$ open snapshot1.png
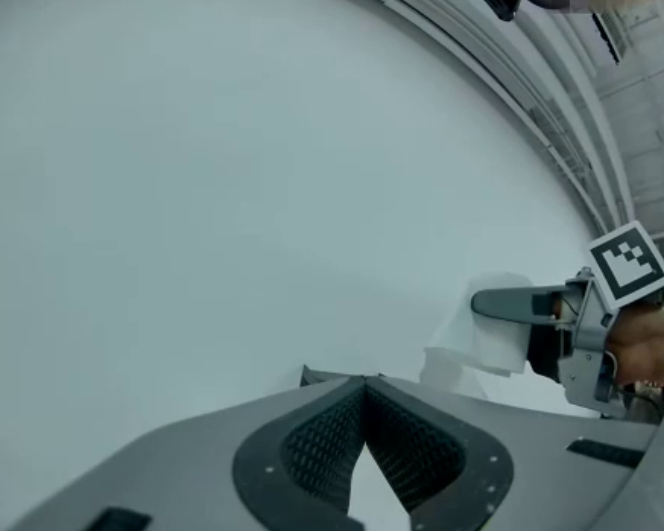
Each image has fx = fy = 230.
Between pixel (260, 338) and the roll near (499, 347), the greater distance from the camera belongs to pixel (260, 338).
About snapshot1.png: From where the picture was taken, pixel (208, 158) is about 408 millimeters away.
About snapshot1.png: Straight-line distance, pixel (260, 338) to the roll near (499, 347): 366 millimeters.
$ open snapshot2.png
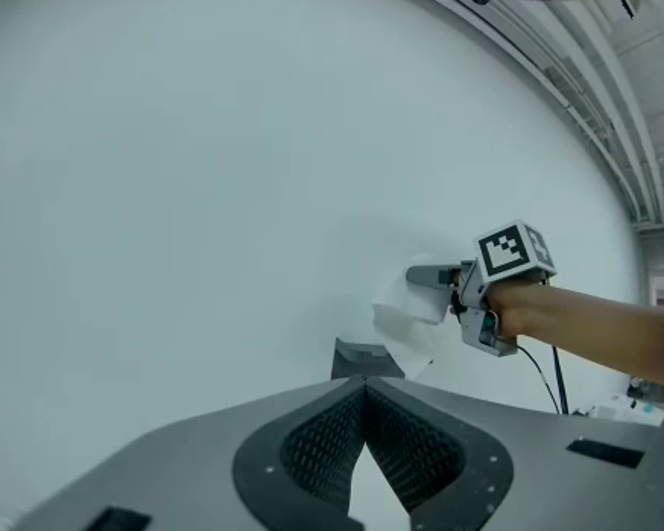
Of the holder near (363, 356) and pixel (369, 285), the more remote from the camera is pixel (369, 285).
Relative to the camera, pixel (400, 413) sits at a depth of 78 millimeters.
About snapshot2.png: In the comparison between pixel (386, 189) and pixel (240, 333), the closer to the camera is pixel (240, 333).
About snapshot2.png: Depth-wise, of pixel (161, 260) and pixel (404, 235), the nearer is pixel (161, 260).
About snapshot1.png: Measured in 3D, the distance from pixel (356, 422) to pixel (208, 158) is 492 millimeters.
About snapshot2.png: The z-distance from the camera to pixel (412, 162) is 521 millimeters.
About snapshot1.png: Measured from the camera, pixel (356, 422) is 94 millimeters away.
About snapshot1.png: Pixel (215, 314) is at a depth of 375 millimeters.
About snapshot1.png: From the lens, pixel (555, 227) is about 1041 millimeters away.
